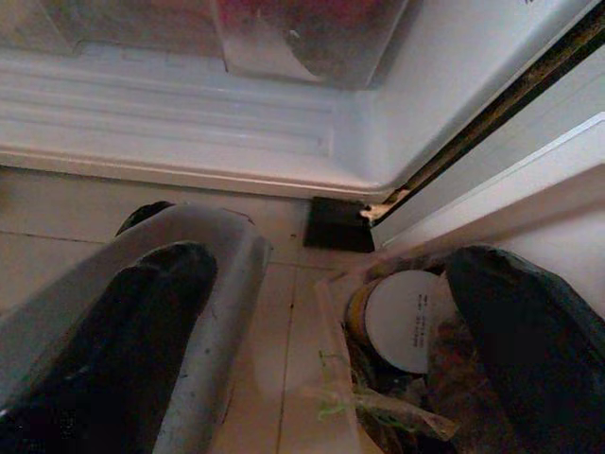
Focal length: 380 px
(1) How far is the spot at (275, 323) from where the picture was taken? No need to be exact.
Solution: Depth: 46 centimetres.
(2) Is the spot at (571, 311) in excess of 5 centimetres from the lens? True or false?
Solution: True
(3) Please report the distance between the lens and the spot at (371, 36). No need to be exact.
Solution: I'd say 37 centimetres.
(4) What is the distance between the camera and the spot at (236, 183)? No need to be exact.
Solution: 45 centimetres, roughly.
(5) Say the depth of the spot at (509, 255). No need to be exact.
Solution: 9 centimetres.
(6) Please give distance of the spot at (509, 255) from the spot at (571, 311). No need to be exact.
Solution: Somewhere around 2 centimetres.
